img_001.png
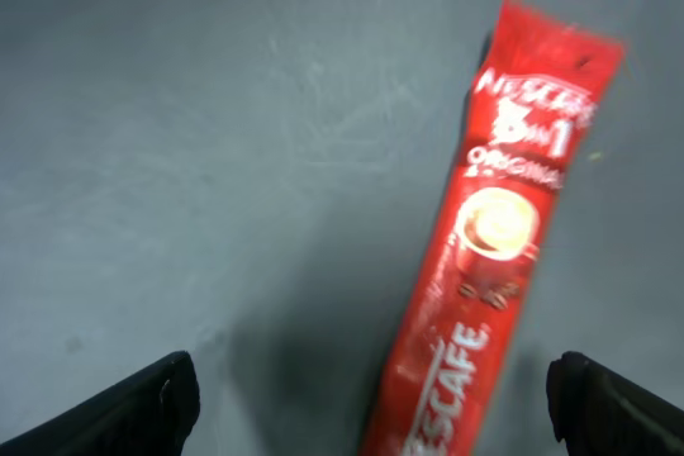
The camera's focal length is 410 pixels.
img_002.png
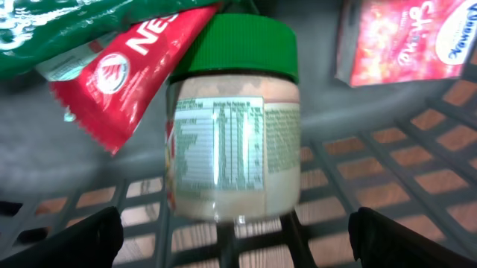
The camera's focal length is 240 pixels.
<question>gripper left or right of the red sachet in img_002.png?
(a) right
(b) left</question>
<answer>(a) right</answer>
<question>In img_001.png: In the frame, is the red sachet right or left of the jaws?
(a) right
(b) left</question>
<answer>(a) right</answer>
